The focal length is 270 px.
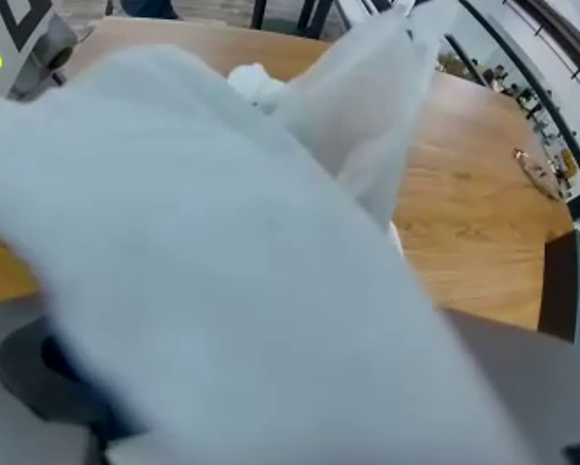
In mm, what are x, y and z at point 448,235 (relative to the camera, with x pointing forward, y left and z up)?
(349, -210, -12)

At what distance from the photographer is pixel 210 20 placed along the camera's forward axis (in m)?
1.39

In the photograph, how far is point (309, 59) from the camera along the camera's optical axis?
1.262ft

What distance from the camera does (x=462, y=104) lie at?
46.9 centimetres

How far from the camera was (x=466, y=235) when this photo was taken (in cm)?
35.9

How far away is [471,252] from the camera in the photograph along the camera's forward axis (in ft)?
1.16

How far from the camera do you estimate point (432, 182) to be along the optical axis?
370mm

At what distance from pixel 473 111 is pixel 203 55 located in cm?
53.3

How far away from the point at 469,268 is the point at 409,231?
4.13 inches

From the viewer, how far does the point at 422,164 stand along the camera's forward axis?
375 mm

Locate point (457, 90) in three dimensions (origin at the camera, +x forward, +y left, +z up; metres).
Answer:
(0.483, -0.370, 0.270)

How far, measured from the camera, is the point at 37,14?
0.06 m

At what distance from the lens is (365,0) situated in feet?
5.51

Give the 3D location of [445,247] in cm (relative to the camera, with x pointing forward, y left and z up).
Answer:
(34.1, -19.9, -2.7)
